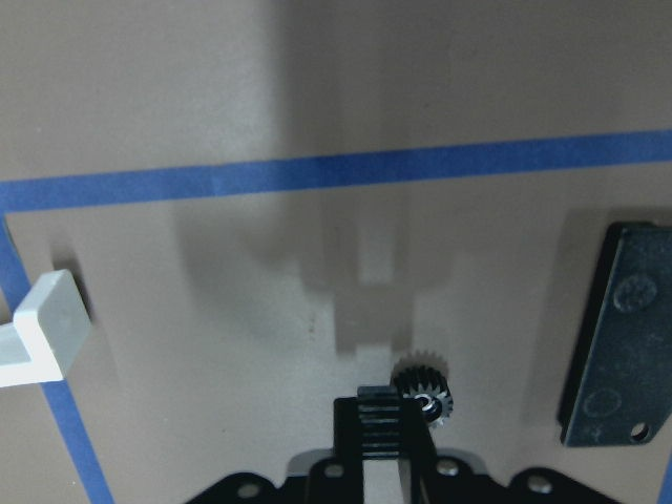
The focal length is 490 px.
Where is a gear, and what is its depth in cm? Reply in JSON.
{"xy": [423, 383], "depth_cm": 17.7}
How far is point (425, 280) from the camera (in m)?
0.171
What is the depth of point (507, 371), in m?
0.190
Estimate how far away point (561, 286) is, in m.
0.174
